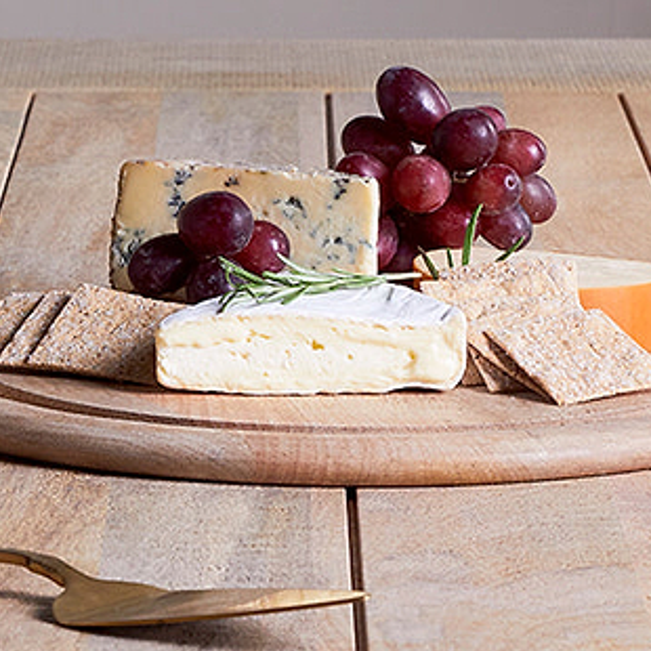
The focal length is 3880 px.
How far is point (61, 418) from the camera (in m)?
1.486
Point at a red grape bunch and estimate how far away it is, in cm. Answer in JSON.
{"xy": [444, 171], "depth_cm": 163.5}
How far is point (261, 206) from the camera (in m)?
1.593
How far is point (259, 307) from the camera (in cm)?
151.8
